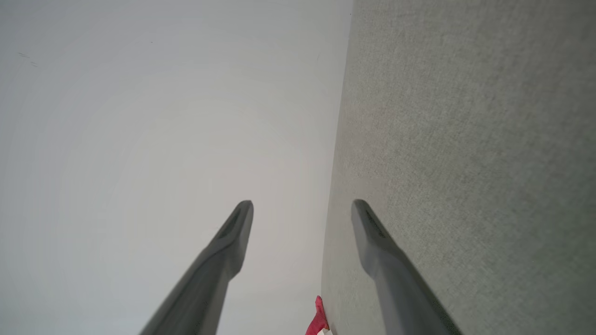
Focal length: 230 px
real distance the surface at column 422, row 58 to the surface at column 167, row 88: 514 mm
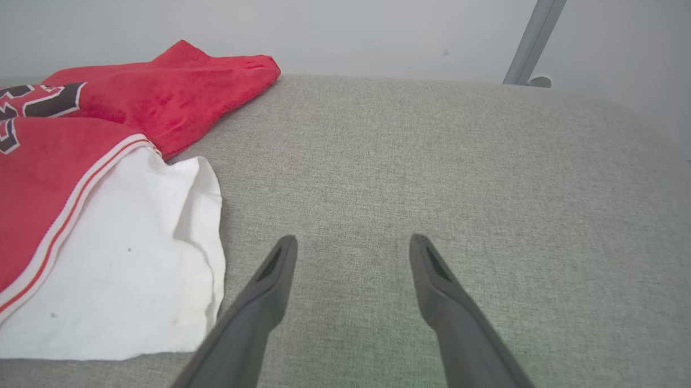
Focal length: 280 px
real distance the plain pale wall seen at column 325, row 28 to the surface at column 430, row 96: 224 mm
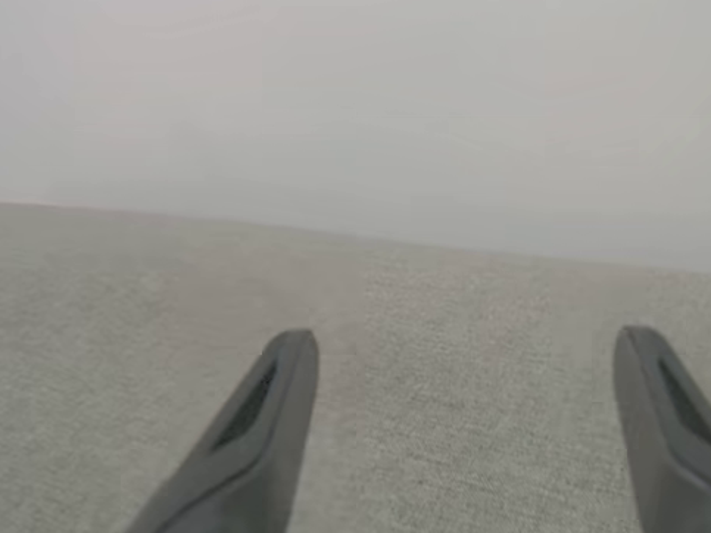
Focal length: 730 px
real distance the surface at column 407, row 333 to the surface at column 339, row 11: 254 mm
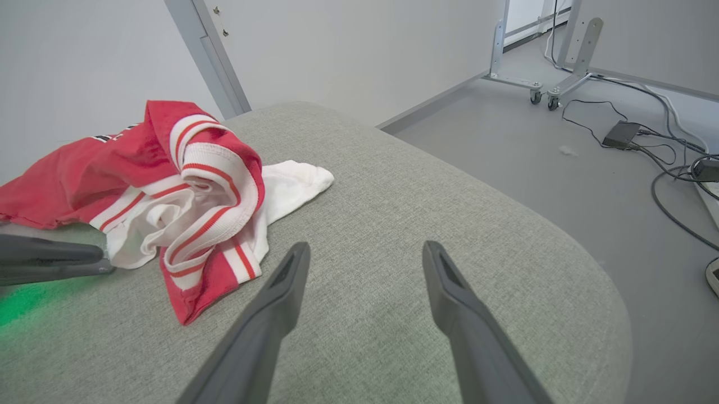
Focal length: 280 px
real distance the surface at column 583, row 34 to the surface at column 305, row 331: 1431 mm
